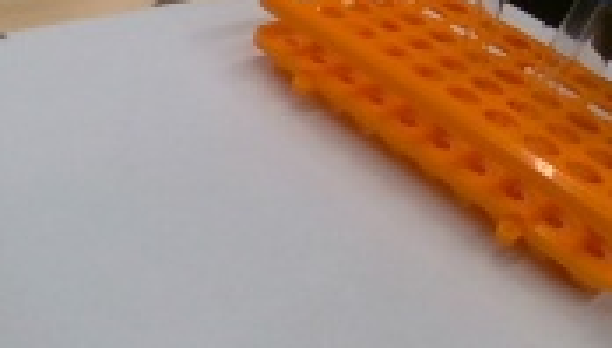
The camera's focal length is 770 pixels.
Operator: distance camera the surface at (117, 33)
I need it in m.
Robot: Approx. 0.44 m
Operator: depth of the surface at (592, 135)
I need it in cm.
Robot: Approx. 37 cm
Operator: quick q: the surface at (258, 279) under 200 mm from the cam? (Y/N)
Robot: N
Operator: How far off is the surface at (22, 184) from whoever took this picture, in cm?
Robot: Approx. 32 cm
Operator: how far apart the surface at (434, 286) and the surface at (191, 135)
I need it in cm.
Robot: Approx. 14 cm
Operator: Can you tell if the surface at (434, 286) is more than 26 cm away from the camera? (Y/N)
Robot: Y
